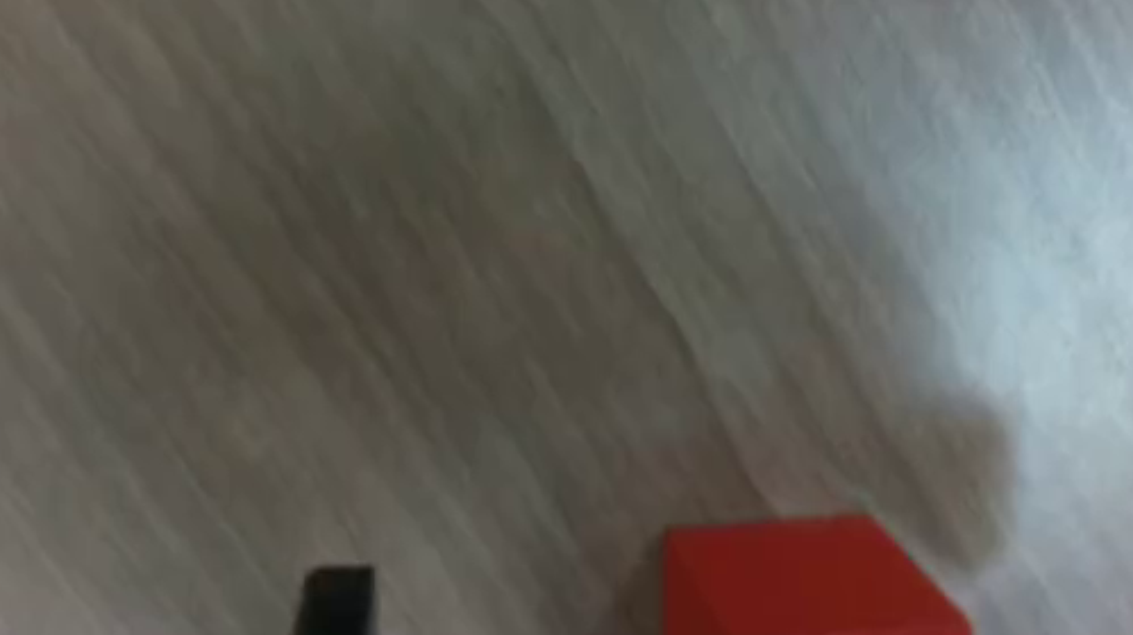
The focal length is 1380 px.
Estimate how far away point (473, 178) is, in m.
0.151
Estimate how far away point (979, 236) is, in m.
0.160
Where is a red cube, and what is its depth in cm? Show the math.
Location: (813, 590)
Edge pixels: (664, 591), (941, 591)
Size in pixels = 941 − 664 = 277 px
Actual size ≈ 3.0 cm
Distance = focal length × actual size ÷ size in pixels = 1380 × 3.0 ÷ 277 = 14.9 cm
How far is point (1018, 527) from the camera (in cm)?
16.8
